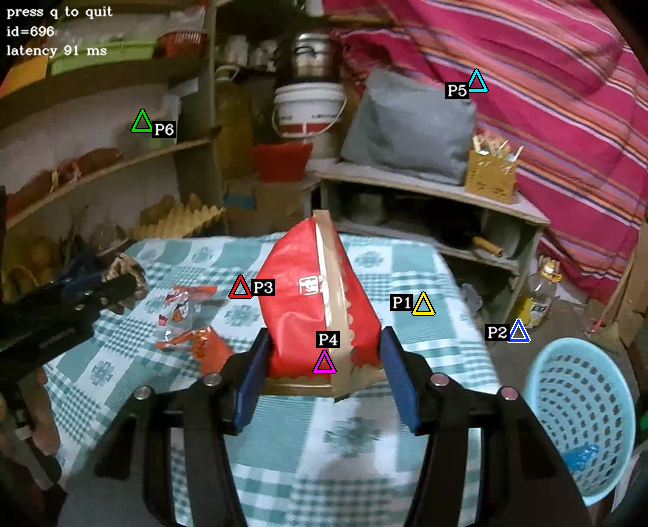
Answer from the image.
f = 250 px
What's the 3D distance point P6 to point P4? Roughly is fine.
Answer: approximately 31in
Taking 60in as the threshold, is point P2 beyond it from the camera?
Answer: no
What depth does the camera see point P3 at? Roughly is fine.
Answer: approximately 15in
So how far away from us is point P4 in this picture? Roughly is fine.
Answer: approximately 4in
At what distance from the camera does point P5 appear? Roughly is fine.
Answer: approximately 25in
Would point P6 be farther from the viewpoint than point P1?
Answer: yes
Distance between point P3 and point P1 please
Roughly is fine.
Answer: approximately 11in
